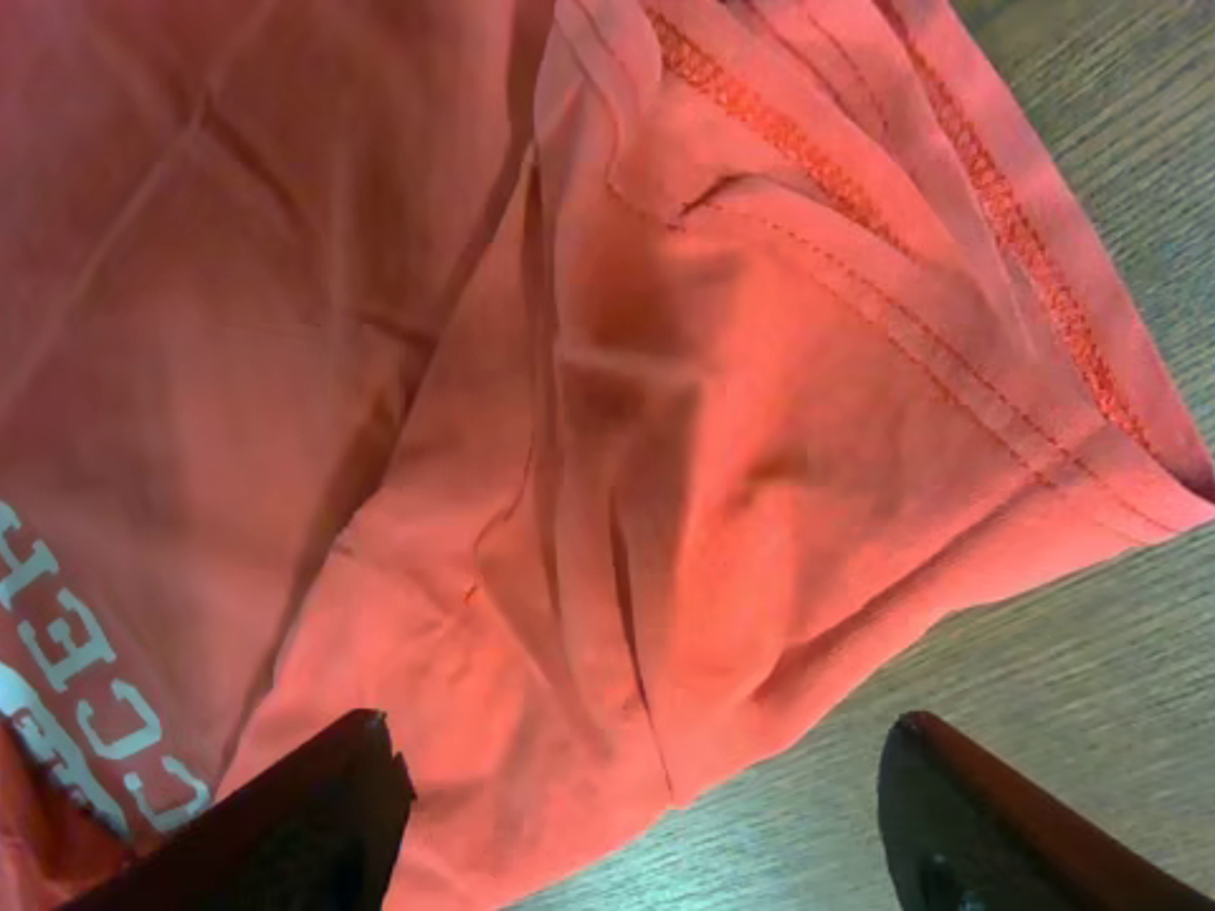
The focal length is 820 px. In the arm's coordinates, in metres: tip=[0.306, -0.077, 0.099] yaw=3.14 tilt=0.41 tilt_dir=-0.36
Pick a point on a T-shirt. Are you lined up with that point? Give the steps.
T-shirt: at (484, 368)
Going straight down, the gripper lands at: (793, 515)
Offset right in the image ≈ -0.079 m
Offset up in the image ≈ 0.023 m
Image right, in the arm's axes = (cos(yaw), sin(yaw)) = (cos(3.14), sin(3.14)) = (-1.000, 0.002)
Image up, in the arm's axes = (-sin(yaw), cos(yaw)) = (-0.002, -1.000)
Move = offset right * image right + offset up * image up = -0.079 * (-1.000, 0.002) + 0.023 * (-0.002, -1.000) = (0.079, -0.023) m
Target = tip + move = (0.306, -0.077) + (0.079, -0.023) = (0.385, -0.100) m
Distance to move = sqrt(0.079^2 + (-0.023)^2) = 0.082 m
Lined up (within 0.02 m)? 0.082 >= 0.02, so no
